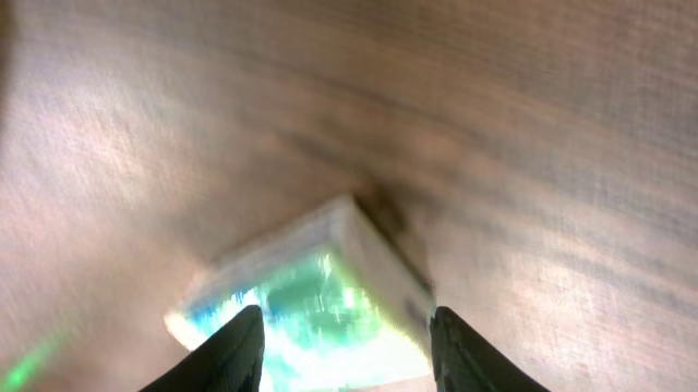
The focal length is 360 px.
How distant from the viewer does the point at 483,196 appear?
0.326 ft

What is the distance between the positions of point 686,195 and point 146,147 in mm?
154

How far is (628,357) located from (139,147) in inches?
7.01

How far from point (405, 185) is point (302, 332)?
5.4 cm

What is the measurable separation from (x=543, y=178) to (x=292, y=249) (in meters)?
0.073

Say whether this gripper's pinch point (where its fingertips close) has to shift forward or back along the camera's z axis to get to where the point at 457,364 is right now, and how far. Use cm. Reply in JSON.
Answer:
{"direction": "back", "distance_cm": 2.2}

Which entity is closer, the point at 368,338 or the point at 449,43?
the point at 449,43

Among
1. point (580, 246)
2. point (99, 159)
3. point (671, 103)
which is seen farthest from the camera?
point (99, 159)

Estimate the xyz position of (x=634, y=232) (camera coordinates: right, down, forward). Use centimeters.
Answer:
(7.8, 1.0, 9.5)

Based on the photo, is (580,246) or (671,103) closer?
(671,103)

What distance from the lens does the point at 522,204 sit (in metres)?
0.098

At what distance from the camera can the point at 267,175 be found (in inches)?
4.41

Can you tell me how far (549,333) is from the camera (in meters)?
0.120

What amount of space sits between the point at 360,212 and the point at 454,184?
29 millimetres

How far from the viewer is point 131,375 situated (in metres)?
0.201

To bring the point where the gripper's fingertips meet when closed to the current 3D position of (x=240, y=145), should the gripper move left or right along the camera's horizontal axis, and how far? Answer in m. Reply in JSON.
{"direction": "left", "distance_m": 0.032}

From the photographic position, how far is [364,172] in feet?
0.340

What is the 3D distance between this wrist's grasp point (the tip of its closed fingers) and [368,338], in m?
0.013

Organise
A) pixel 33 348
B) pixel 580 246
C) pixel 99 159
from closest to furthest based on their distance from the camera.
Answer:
pixel 580 246
pixel 99 159
pixel 33 348

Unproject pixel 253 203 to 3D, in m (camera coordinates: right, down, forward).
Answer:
(-0.031, 0.003, 0.119)

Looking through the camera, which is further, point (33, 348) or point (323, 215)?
point (33, 348)

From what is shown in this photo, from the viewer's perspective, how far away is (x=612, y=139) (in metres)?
0.085

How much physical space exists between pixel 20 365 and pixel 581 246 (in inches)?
12.48

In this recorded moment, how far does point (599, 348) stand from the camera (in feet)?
0.388

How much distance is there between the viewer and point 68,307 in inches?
6.99

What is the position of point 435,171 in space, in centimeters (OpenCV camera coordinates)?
(2.5, -0.6, 9.9)

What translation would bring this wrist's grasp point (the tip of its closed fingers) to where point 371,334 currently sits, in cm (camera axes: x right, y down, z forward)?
(0.8, 0.6, 0.8)
